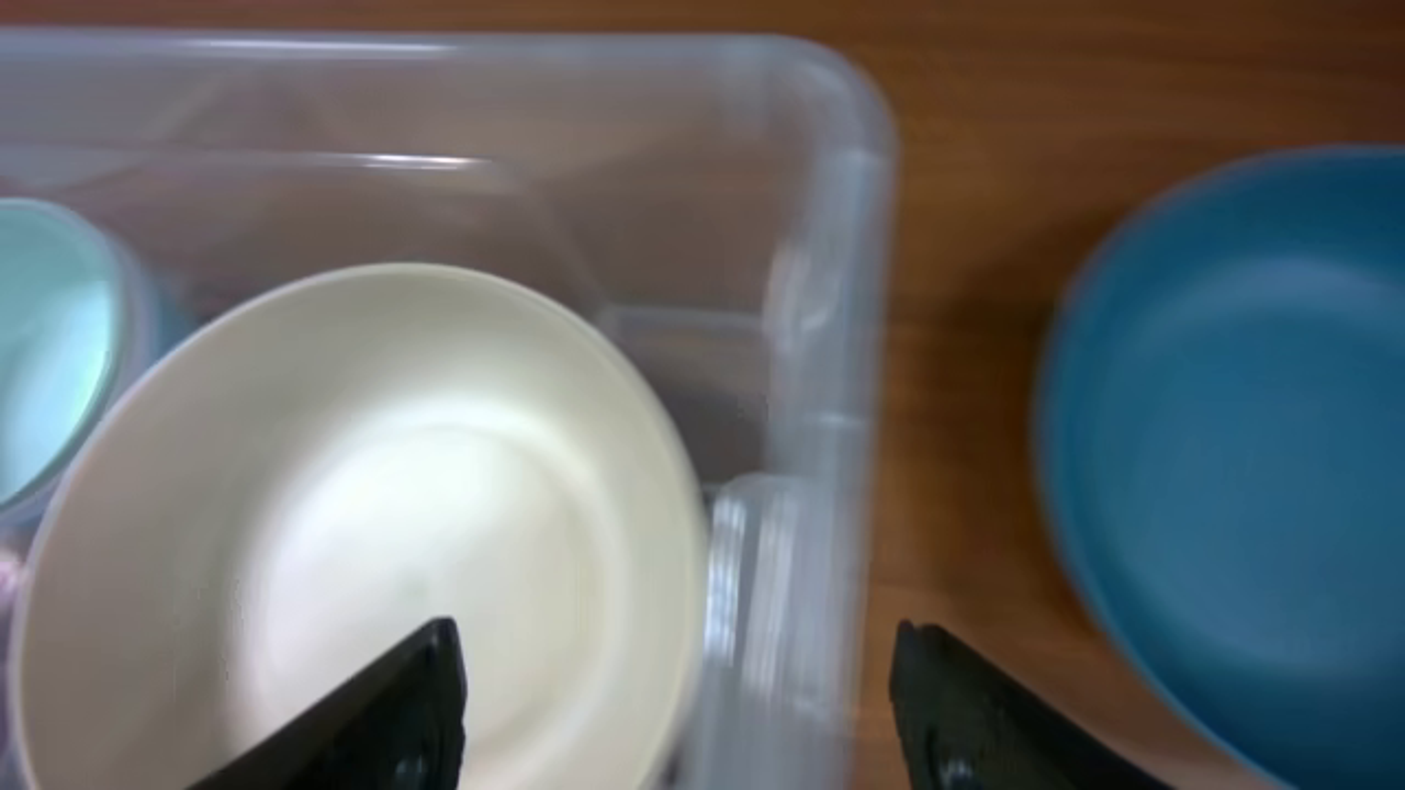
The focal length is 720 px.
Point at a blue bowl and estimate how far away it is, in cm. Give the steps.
Position in the image: (1221, 404)
Edges: (1220, 170), (1220, 742)
Size in pixels = 742 - 170 = 572 px
True size ≈ 18.7 cm
Distance = focal length * true size / size in pixels = 720 * 18.7 / 572 = 23.5 cm
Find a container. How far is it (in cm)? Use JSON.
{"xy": [642, 172], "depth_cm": 19.8}
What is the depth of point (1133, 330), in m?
0.26
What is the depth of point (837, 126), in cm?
15.3
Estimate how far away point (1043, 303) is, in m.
0.27
